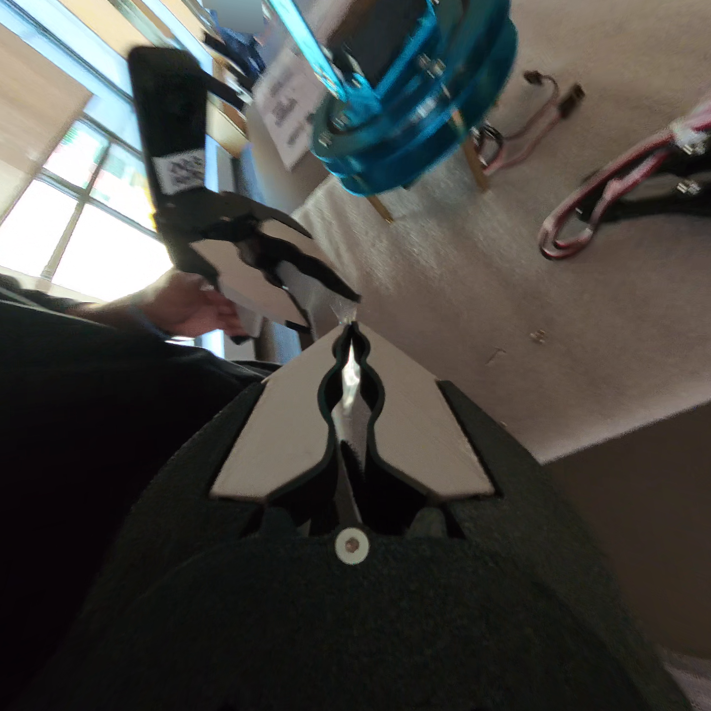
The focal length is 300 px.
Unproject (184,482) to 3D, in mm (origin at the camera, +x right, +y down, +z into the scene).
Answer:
(-38, 28, 66)

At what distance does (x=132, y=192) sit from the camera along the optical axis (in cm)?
267.2

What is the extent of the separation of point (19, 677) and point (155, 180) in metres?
0.278

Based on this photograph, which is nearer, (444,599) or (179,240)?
(444,599)

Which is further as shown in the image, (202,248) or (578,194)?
(202,248)

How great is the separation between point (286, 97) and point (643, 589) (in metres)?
0.651

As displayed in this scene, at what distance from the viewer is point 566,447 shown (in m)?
0.122

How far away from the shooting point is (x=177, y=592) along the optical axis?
4.6 centimetres

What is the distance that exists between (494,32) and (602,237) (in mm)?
103

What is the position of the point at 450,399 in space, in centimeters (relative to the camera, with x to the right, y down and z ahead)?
(2.8, 1.3, 8.9)

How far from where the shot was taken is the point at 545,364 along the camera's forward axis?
137 mm

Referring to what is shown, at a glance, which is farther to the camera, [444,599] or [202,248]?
[202,248]

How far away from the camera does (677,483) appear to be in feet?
0.338

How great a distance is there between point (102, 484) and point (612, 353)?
0.913 feet

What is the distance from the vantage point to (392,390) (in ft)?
0.302

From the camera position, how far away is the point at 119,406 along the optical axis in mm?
213

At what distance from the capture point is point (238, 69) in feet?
11.175

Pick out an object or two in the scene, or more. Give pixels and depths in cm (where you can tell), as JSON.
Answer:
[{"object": "bag", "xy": [348, 383]}, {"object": "mat", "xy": [461, 307], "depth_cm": 17.1}, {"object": "paper sheet", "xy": [284, 111], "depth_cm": 46.2}]
